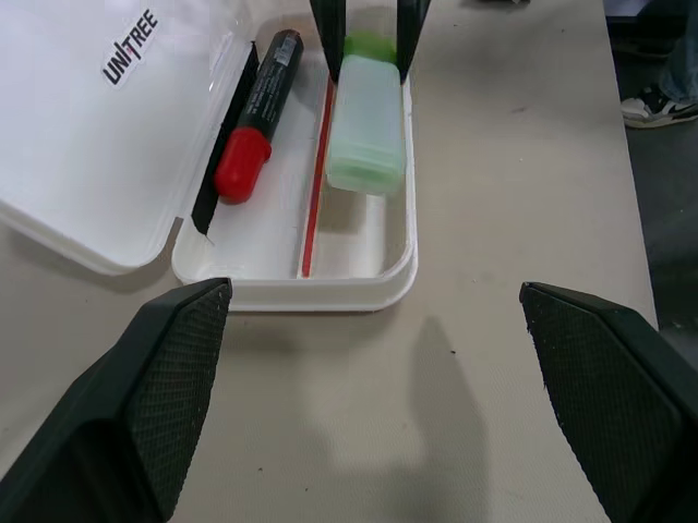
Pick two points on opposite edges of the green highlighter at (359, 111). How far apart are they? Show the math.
Real size ≈ 2.6 cm
Edge pixels: (335, 108), (402, 118)
Size in pixels = √((402 − 335)² + (118 − 108)²) = 68 px
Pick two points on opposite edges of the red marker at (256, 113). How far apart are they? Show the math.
Real size ≈ 1.7 cm
Edge pixels: (244, 108), (277, 123)
Size in pixels = √((277 − 244)² + (123 − 108)²) = 36 px
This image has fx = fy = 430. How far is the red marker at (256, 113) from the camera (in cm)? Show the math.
Distance = focal length × real size ÷ size in pixels = 430 × 1.7 ÷ 36 = 20.3 cm
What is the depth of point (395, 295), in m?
0.148
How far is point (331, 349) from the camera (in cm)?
15.0
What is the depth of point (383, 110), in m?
0.164
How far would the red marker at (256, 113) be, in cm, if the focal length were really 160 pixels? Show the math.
Distance = focal length × real size ÷ size in pixels = 160 × 1.7 ÷ 36 = 7.6 cm
